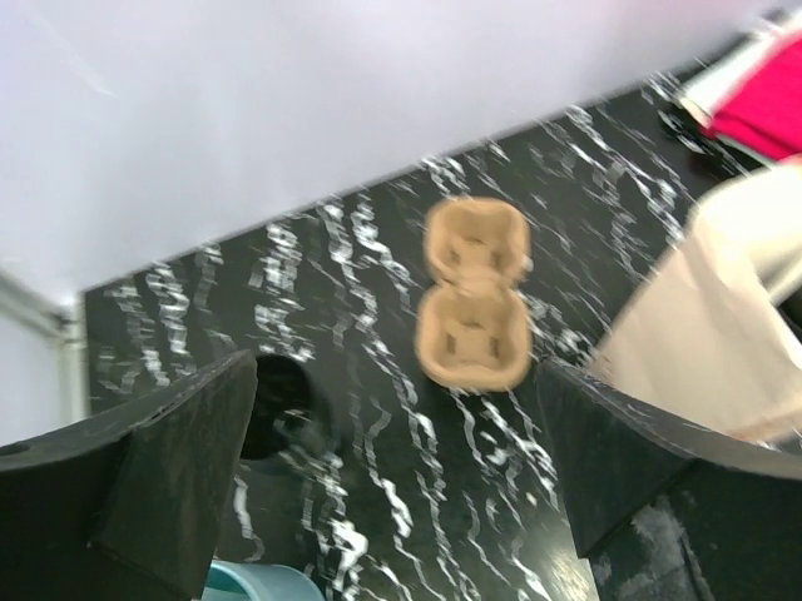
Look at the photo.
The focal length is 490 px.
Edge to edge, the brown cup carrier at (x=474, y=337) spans 91 millimetres.
